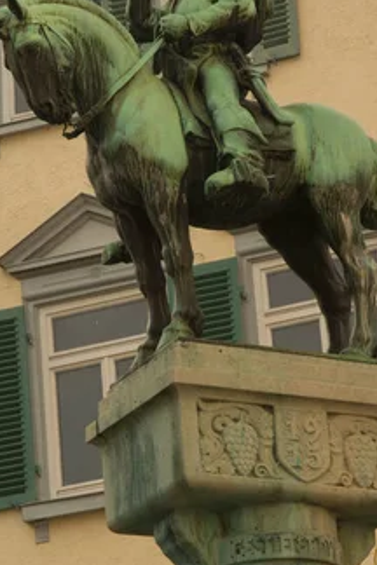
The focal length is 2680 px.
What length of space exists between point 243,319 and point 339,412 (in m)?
7.43

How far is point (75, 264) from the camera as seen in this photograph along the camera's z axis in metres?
18.8

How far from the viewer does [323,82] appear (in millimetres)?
18721

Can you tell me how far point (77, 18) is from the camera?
36.5ft

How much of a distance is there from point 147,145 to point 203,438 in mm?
1280

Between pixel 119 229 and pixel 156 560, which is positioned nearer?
pixel 119 229

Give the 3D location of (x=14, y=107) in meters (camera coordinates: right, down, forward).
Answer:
(-1.28, -1.29, 19.72)

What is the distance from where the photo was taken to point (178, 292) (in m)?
11.0

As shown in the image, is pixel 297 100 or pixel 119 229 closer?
pixel 119 229

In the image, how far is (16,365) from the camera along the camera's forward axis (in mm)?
18628

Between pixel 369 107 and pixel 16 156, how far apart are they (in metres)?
2.68

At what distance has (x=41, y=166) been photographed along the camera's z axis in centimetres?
1932

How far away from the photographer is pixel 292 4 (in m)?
19.0

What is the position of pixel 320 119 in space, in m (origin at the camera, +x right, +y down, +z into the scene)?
(0.56, -0.69, 11.42)

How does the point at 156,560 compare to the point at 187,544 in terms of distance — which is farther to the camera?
the point at 156,560

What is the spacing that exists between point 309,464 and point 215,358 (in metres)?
0.57

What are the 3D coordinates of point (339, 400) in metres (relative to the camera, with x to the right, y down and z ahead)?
(0.61, 0.47, 10.79)

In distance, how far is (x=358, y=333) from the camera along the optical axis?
11.2 metres

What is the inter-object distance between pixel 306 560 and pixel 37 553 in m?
7.70

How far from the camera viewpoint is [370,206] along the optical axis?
38.1 ft

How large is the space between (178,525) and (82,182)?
8.85m
